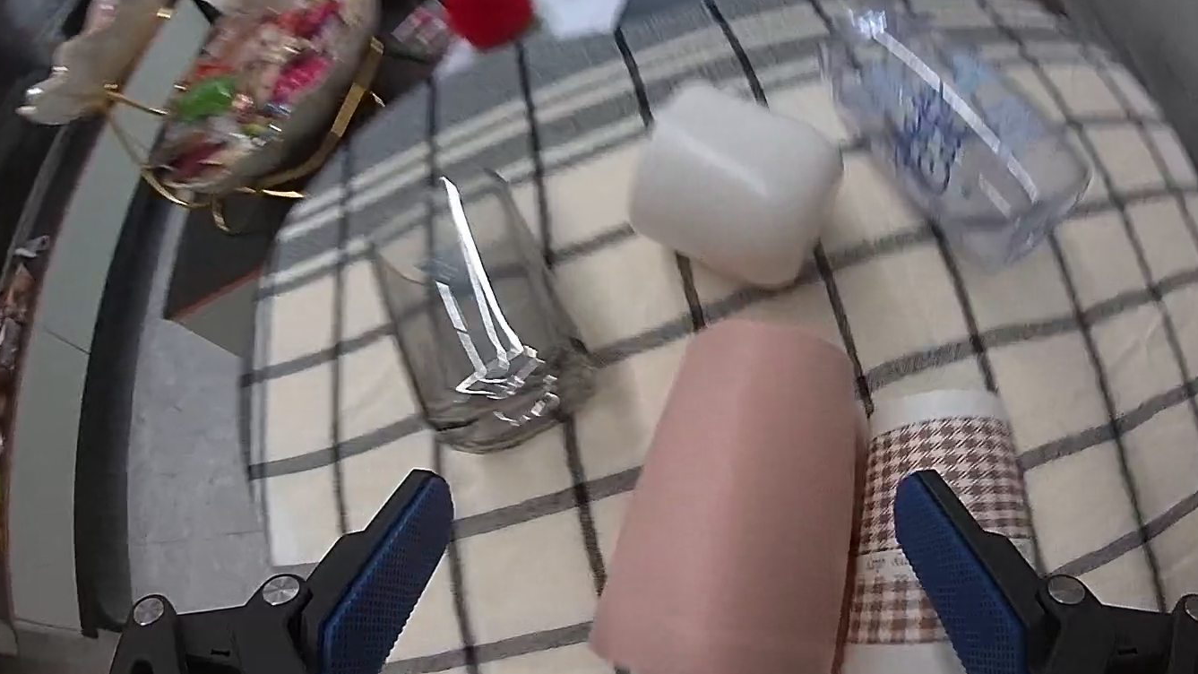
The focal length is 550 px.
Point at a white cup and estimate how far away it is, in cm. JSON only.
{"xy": [734, 184], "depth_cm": 18.8}
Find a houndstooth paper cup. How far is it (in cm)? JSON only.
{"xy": [978, 460], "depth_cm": 14.4}
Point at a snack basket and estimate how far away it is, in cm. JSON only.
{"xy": [259, 90], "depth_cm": 36.6}
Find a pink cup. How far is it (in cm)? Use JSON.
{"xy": [743, 502], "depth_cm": 14.0}
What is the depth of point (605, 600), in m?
0.14
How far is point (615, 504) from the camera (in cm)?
20.5
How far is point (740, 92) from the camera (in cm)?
27.5
